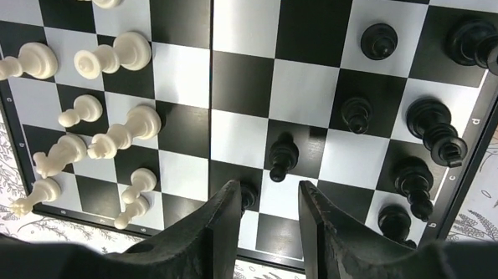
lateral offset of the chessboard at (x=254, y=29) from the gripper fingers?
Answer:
Left 6 millimeters.
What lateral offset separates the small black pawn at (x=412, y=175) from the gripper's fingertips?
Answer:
Right 73 millimeters.
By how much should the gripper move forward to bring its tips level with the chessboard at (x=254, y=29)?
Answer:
62 millimeters.
